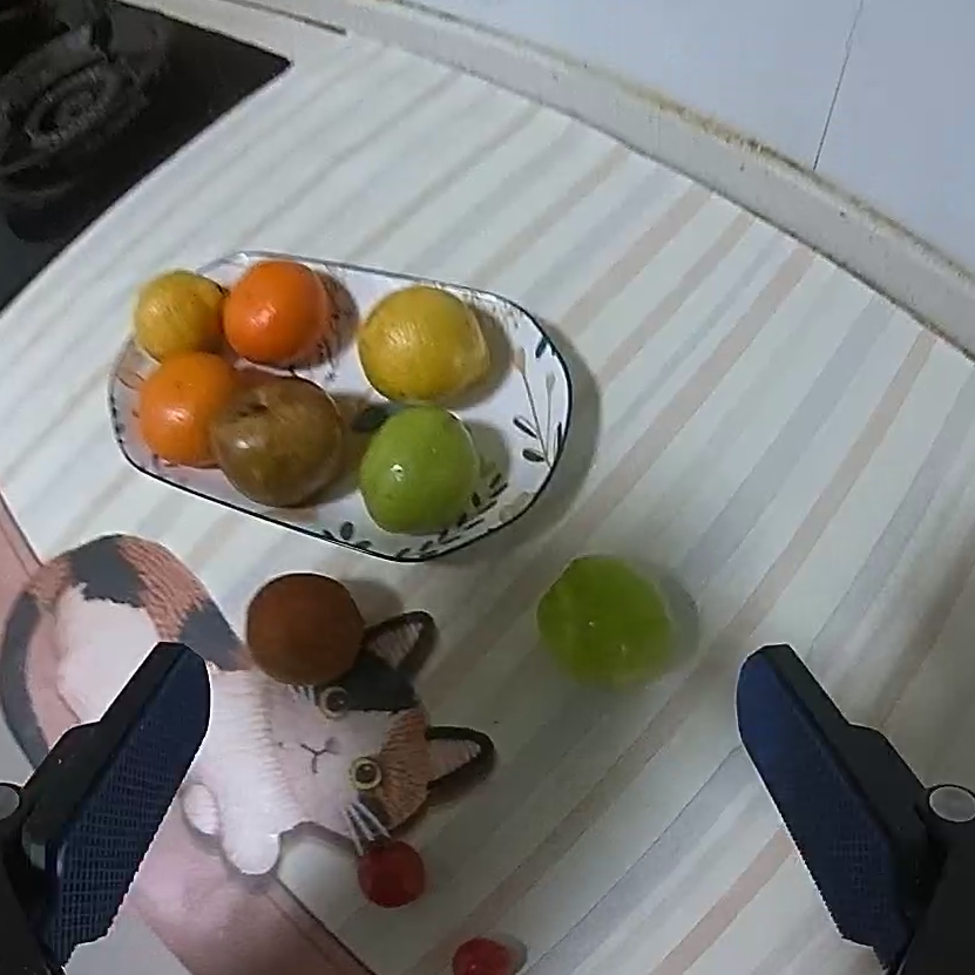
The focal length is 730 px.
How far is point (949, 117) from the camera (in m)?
0.28
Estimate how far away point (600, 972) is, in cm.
27.1
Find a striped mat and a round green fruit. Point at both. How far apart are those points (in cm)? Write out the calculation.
Striped mat: pixel (827, 478), depth ~ 35.6 cm
Round green fruit: pixel (604, 620), depth ~ 29.6 cm
Difference across the image ~ 14.7 cm
Depth difference = 35.6 - 29.6 = 6.0 cm
Total distance = sqrt(difference across the image**2 + depth difference**2) = sqrt(14.7**2 + 6.0**2) = 15.9 cm
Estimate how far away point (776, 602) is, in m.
0.33
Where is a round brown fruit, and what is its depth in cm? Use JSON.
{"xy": [306, 627], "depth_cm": 31.2}
